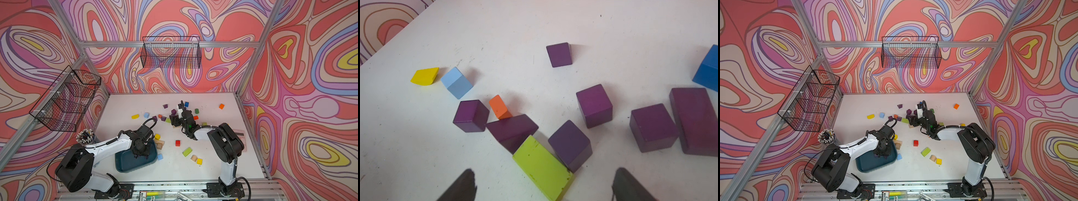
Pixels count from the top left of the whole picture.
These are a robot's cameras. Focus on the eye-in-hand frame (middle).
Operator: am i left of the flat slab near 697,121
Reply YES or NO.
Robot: YES
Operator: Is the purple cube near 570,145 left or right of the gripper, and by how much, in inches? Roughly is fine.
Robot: right 1in
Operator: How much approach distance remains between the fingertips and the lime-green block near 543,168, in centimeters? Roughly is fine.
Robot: 6cm
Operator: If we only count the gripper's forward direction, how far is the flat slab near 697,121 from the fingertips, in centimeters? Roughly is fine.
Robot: 7cm
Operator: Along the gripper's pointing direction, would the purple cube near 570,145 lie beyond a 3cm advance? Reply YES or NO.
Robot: YES
